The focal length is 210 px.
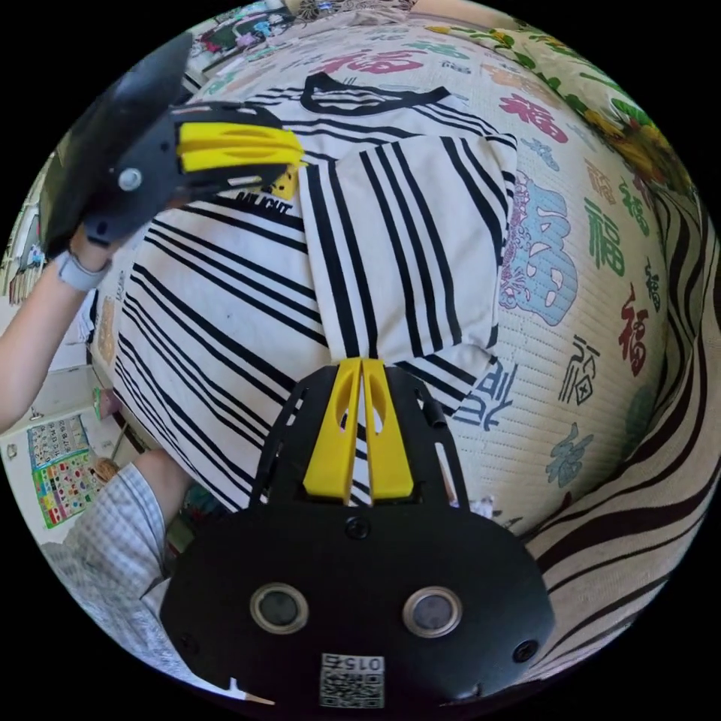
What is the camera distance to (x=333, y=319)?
0.167 meters

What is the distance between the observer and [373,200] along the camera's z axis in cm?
14.7

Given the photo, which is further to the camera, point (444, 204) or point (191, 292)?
point (191, 292)

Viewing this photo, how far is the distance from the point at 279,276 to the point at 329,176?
108 millimetres

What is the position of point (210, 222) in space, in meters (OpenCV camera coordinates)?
(-0.176, -0.168, 0.175)

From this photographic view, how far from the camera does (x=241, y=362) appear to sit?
19.3 cm

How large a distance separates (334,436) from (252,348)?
15.4 centimetres

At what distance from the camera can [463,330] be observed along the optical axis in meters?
0.155

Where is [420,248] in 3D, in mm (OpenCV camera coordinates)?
(47, -93, 148)

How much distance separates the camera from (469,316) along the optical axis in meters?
0.152

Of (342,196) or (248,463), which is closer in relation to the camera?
(342,196)

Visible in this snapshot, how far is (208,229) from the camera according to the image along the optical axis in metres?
0.176

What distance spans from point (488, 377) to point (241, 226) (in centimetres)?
28.1

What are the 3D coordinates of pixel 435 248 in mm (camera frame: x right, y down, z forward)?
(58, -94, 147)

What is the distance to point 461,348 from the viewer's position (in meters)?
0.158

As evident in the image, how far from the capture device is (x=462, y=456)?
0.182 metres

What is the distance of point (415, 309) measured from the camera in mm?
157

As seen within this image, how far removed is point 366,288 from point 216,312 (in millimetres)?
160

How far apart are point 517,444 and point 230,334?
0.314 metres

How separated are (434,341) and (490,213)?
0.417 feet
